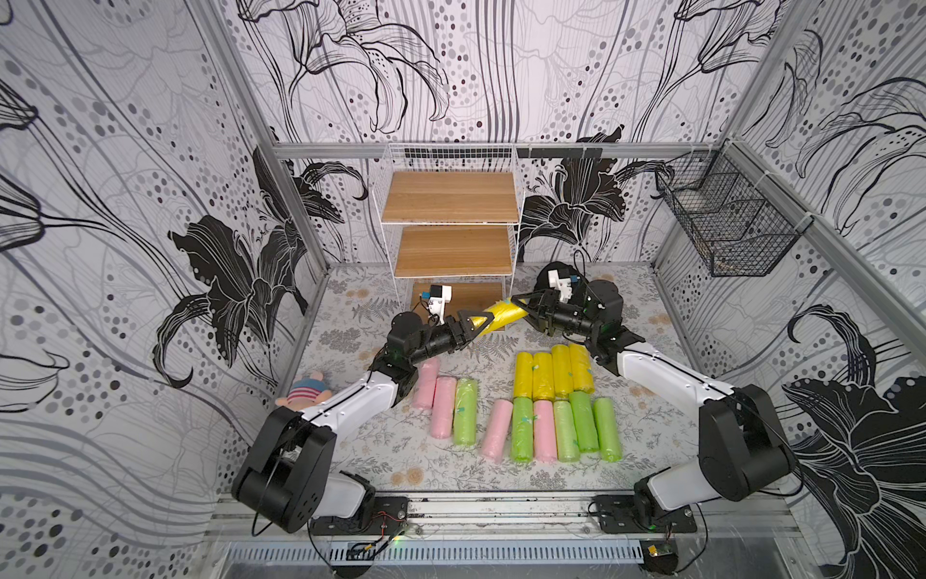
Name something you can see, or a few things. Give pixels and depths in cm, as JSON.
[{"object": "metal base rail", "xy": [543, 529], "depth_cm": 74.2}]
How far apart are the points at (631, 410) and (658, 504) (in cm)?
29.0
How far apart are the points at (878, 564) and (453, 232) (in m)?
1.033
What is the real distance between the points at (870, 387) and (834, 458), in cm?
16.0
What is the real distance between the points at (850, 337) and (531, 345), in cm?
65.1
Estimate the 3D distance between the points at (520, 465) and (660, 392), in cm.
40.7
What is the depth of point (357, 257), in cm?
125.1
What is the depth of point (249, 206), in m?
0.870
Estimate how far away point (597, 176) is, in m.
1.031
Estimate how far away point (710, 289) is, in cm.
101.5
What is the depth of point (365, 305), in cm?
112.8
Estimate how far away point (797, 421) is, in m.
0.739
